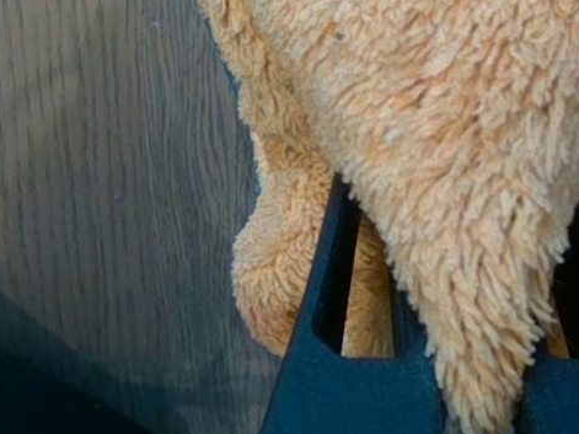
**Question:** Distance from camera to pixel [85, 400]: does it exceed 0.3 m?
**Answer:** Yes

